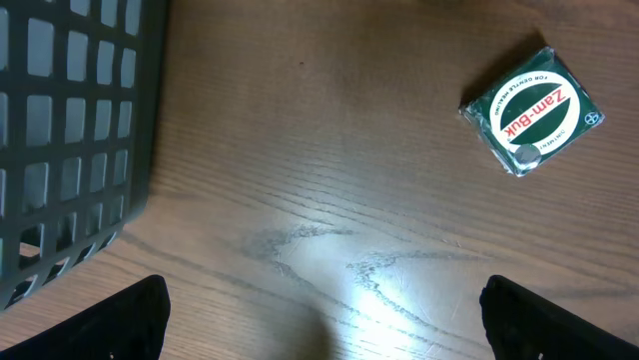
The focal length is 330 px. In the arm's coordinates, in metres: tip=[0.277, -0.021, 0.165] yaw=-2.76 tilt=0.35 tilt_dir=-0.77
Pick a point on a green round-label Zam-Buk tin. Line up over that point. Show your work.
Green round-label Zam-Buk tin: pixel (535, 111)
Going straight down, the gripper lands at: (352, 192)
Gap right in the image ≈ 0.123 m
Gap up in the image ≈ 0.065 m
Image right, in the arm's axes = (cos(yaw), sin(yaw)) = (cos(-2.76), sin(-2.76)) = (-0.928, -0.372)
Image up, in the arm's axes = (-sin(yaw), cos(yaw)) = (0.372, -0.928)
Move = gap right × image right + gap up × image up = 0.123 × (-0.928, -0.372) + 0.065 × (0.372, -0.928) = (-0.090, -0.106) m
Goal = tip + move = (0.277, -0.021) + (-0.090, -0.106) = (0.187, -0.127) m
Distance to move = √((-0.090)² + (-0.106)²) = 0.139 m
Already lined up (within 0.02 m)? 0.139 ≥ 0.02, so no
